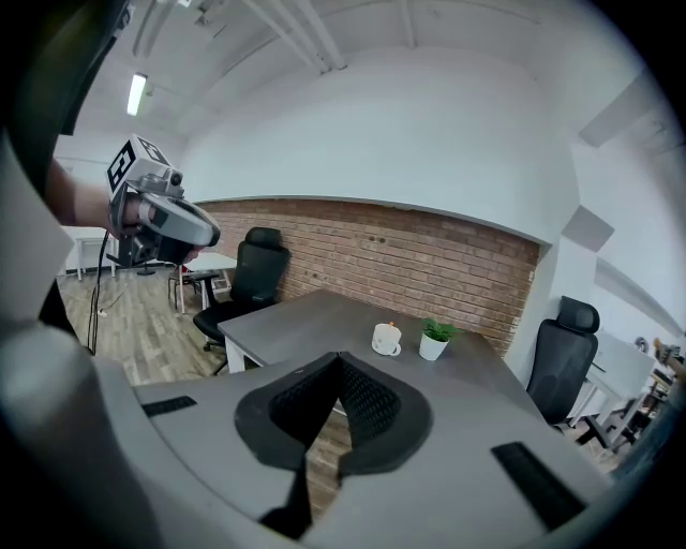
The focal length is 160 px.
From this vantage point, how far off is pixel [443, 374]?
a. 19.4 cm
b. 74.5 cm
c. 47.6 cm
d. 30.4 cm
c
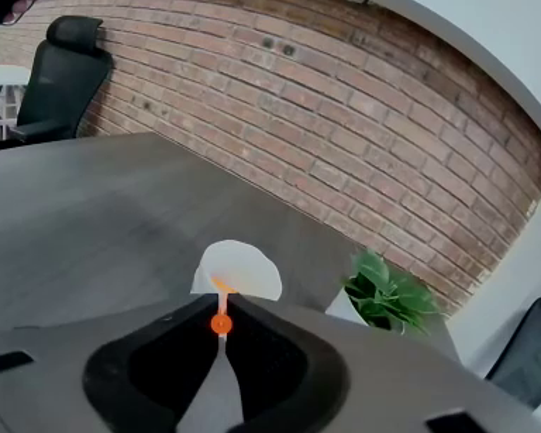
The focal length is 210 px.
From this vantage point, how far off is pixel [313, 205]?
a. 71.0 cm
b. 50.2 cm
a
